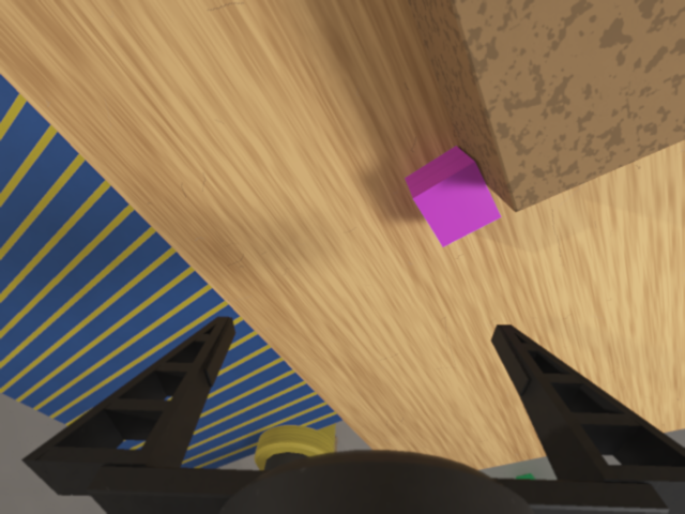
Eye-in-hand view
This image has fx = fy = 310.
Comparing the spot at (97, 141) with the block at (452, 196), the object at greater depth is the spot at (97, 141).
The camera is separated from the spot at (226, 189) by 19.6 centimeters.
The camera is separated from the spot at (166, 131) by 17.9 centimeters.
Comparing the spot at (670, 369) with the spot at (566, 287), the nearer to the camera is the spot at (566, 287).
